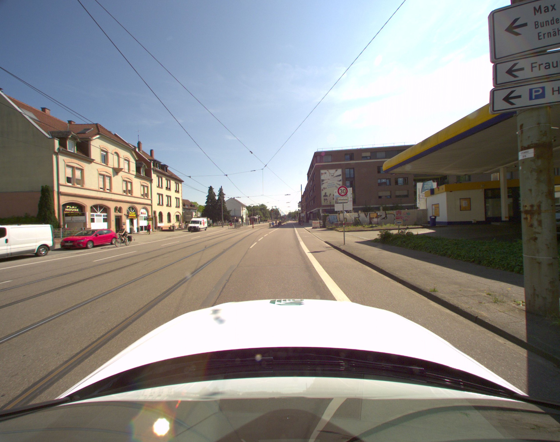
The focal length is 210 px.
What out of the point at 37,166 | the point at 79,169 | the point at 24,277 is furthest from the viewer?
the point at 79,169

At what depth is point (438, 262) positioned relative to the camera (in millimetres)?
6412

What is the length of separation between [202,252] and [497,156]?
61.8 ft

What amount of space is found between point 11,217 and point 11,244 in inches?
616

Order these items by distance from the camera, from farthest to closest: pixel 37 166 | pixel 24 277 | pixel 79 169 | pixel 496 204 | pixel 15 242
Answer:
pixel 79 169
pixel 37 166
pixel 496 204
pixel 15 242
pixel 24 277

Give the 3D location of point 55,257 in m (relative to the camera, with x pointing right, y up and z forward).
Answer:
(-13.50, -2.21, 12.41)

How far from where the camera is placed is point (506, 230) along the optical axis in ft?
44.2

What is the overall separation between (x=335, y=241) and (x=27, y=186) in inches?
1187

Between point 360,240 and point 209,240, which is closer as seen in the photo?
point 360,240

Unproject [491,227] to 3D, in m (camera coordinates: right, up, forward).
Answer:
(15.23, -0.54, 15.39)

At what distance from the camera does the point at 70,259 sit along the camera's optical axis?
1058cm

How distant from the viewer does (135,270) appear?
702 cm

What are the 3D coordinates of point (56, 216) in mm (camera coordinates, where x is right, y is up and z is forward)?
(-22711, 324, 20924)

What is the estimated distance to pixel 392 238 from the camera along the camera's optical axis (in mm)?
11113

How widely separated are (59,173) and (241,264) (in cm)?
2640

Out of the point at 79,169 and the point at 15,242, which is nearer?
the point at 15,242

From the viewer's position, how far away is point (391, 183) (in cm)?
4815

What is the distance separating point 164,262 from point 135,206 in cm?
3093

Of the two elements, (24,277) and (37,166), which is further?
(37,166)

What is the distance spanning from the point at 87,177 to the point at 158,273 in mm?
27285

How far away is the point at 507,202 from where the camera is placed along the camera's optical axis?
1604cm

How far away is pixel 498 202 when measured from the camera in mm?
16946

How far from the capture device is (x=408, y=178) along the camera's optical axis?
48.0m
